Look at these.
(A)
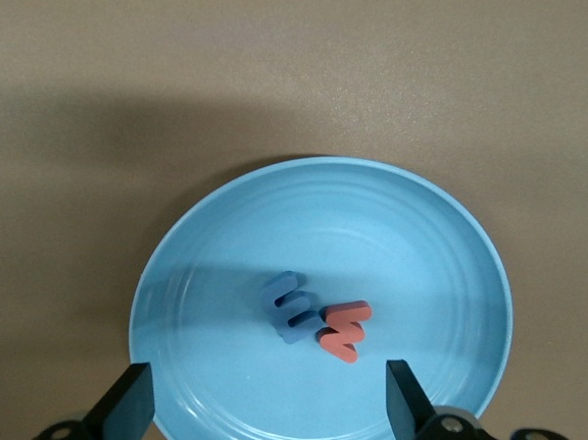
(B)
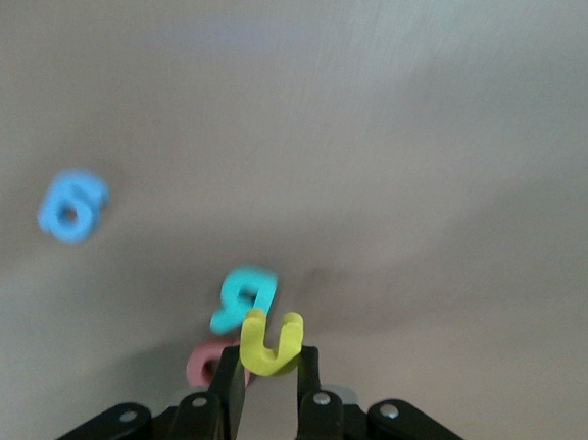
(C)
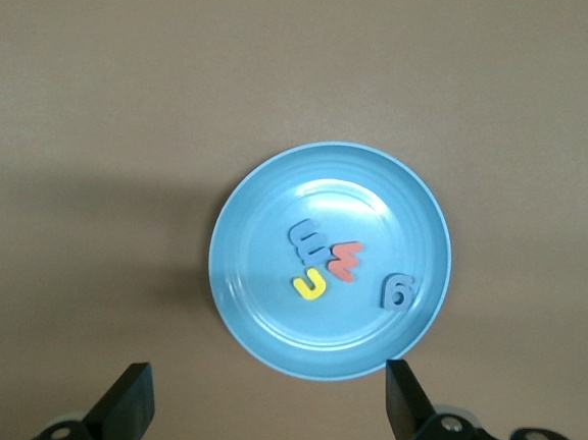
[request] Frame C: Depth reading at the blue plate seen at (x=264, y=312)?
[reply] About 33.4cm from the camera.
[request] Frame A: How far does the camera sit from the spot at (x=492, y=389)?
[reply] 21.1cm from the camera.
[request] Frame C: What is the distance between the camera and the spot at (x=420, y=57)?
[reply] Around 32.7cm.
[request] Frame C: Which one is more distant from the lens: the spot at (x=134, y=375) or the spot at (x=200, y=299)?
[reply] That would be the spot at (x=200, y=299).
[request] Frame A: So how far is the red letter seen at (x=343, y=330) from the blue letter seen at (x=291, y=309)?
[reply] Straight line: 3.1cm.
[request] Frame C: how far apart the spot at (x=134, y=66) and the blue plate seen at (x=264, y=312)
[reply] Estimated: 22.5cm.
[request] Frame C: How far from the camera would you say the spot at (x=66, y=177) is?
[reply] Its depth is about 31.8cm.
